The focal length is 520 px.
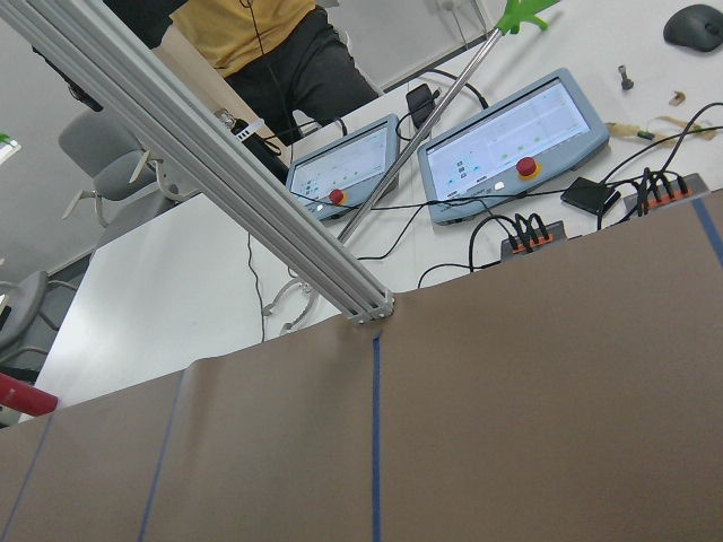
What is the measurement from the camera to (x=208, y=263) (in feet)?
4.547

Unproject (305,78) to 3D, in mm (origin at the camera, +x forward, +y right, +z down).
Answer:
(1467, -161, -536)

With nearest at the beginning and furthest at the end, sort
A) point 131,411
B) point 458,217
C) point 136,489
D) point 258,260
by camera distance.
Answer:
point 458,217 < point 136,489 < point 131,411 < point 258,260

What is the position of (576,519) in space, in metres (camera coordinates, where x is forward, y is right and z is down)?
(0.462, 0.189, 0.222)

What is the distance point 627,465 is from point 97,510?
91.5cm

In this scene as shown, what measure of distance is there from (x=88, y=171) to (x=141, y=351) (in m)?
1.621

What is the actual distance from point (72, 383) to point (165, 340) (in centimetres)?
46.5

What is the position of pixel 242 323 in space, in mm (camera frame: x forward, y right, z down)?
(1144, -264, 119)

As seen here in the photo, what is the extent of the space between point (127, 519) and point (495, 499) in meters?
0.678

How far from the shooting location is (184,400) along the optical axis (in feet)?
3.117

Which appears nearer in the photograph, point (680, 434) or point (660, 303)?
point (680, 434)

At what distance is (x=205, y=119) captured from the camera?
473 millimetres

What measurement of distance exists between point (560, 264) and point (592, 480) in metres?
0.234

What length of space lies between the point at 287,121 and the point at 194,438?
99.3 centimetres

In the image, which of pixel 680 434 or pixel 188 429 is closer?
pixel 680 434

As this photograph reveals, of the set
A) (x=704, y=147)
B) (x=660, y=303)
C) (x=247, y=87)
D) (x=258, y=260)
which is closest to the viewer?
(x=660, y=303)

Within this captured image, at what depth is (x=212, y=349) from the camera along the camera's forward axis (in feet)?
3.838

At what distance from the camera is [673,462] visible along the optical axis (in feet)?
1.433

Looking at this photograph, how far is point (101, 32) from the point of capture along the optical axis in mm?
403

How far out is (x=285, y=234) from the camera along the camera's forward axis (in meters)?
0.587

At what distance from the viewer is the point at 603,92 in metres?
0.795

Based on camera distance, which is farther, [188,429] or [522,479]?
[188,429]

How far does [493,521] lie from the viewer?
507mm
